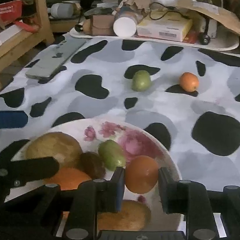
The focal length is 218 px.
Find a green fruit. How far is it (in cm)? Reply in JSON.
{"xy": [141, 80], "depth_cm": 33.6}
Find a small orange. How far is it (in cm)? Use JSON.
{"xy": [142, 177], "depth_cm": 13.3}
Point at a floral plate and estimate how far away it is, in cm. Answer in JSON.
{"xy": [162, 147], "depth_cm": 22.8}
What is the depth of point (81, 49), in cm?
44.7
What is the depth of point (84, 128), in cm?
26.6
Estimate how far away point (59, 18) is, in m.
0.897
